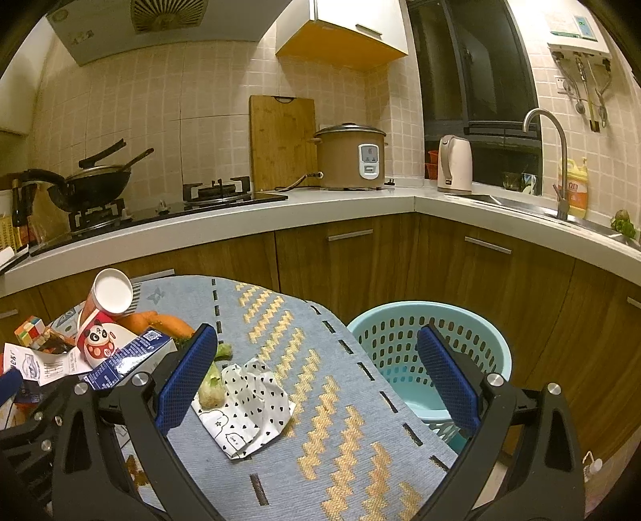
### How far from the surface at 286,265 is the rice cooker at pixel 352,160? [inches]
It's about 17.5 inches.

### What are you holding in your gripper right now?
Nothing, it's empty

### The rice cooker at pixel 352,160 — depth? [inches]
Depth: 30.4 inches.

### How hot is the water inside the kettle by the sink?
Can't tell from the photo

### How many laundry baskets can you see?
One

